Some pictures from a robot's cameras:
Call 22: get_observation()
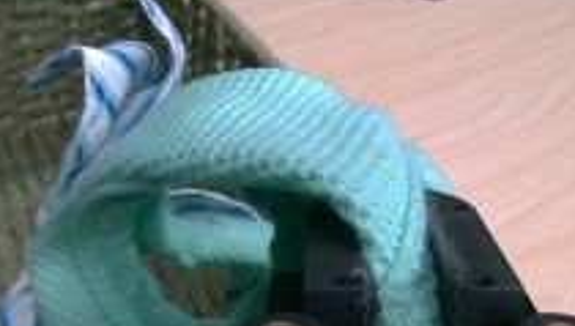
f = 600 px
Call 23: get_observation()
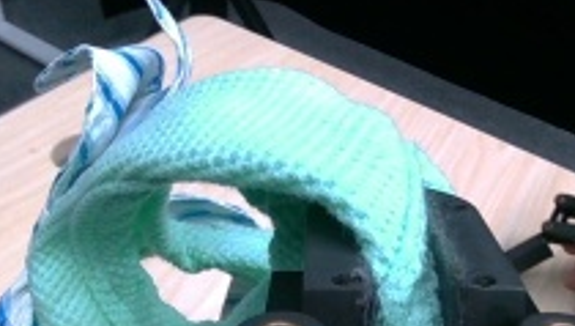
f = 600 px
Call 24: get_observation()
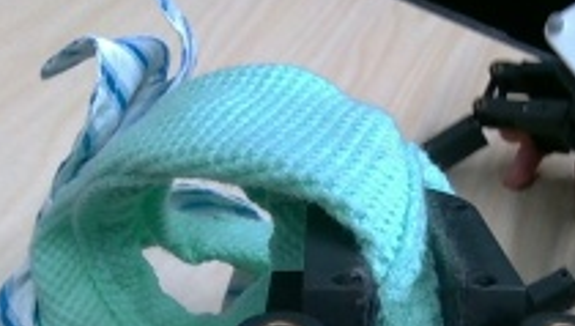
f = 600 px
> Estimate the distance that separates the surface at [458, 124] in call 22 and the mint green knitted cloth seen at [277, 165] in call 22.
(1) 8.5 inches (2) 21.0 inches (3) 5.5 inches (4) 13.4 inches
4
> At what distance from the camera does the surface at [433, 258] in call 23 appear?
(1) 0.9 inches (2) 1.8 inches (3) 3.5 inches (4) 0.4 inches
3
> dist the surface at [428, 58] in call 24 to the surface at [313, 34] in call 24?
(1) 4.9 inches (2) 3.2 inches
2
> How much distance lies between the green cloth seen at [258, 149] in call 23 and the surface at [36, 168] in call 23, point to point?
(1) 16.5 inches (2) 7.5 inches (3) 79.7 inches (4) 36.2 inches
1
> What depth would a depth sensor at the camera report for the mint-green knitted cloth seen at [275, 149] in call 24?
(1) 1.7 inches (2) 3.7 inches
2
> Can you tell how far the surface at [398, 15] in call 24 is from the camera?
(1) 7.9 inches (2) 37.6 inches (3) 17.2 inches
3
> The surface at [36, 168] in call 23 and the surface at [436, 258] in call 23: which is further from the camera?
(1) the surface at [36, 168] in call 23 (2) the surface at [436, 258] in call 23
1
